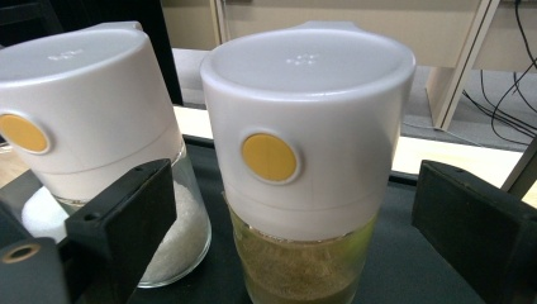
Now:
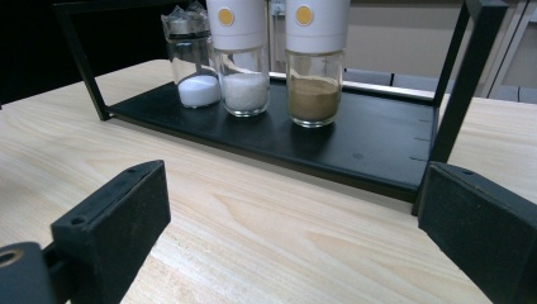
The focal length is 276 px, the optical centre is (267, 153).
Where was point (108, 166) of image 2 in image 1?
out of view
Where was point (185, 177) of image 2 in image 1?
out of view
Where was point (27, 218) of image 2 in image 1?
out of view
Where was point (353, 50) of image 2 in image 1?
hidden
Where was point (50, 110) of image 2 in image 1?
out of view
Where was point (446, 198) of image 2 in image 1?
on the gripper
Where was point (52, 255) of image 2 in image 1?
on the gripper
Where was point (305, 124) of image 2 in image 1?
out of view
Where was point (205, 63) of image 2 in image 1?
hidden
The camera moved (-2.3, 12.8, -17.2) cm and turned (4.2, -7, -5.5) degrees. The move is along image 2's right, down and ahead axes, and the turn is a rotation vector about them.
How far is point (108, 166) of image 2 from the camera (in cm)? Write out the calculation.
Match in image 1: out of view, so can't triangulate
Depth: about 27.8 cm
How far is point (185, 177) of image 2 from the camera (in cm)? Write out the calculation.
Match in image 1: out of view, so can't triangulate
Depth: about 25.6 cm
